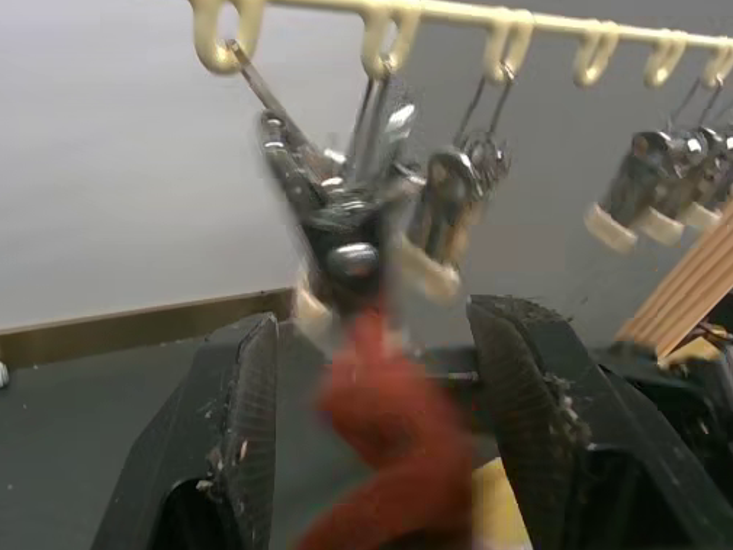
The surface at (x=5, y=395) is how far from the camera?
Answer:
Approx. 37.5 inches.
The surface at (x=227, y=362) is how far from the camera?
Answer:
Approx. 3.1 inches.
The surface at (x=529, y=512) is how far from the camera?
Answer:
Approx. 3.0 inches.
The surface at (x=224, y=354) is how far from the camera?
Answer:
Approx. 3.2 inches.
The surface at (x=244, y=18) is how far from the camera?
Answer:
Approx. 5.4 inches.
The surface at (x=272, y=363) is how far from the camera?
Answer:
Approx. 3.7 inches.
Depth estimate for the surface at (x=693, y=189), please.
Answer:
Approx. 9.1 inches.
